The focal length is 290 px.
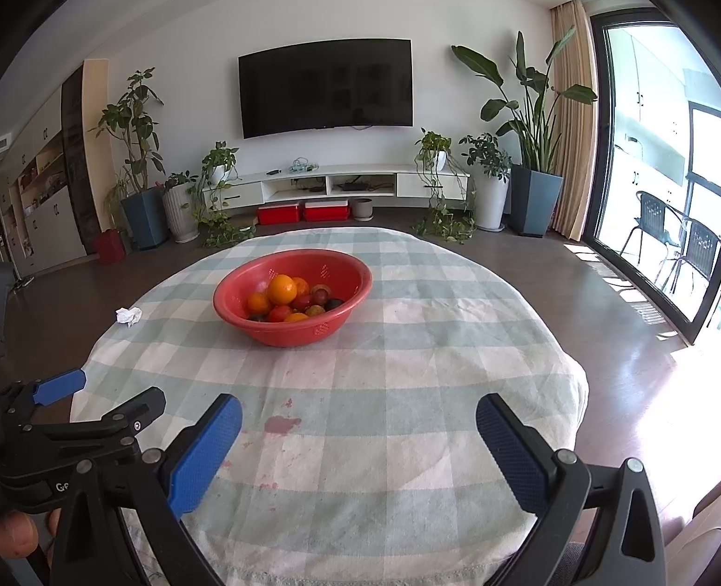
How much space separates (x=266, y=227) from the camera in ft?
7.205

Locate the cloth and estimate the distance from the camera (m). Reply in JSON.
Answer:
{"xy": [427, 354], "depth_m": 0.305}

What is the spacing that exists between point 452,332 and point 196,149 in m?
2.608

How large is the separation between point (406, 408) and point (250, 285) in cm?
26.9

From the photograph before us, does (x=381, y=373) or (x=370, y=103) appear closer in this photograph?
(x=381, y=373)

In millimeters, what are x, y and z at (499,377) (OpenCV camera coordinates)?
(148, 87, 267)

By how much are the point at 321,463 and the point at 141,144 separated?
2855 mm

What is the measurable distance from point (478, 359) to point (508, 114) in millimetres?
2425

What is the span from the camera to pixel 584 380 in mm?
273

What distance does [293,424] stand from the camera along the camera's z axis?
0.234m

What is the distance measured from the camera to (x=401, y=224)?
2.074m

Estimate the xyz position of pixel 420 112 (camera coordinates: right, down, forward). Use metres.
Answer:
(0.461, -1.418, 1.874)

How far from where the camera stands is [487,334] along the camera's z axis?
1.084ft

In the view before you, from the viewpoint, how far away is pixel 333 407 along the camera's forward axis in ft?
0.821

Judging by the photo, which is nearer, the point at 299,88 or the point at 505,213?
the point at 299,88

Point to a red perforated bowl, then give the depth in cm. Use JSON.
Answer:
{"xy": [352, 270], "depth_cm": 38.0}

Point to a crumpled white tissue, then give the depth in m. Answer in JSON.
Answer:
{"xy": [127, 315], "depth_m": 0.350}

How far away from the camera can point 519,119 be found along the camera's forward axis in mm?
1658

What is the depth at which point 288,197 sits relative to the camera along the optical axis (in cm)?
207.5

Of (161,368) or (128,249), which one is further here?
(128,249)
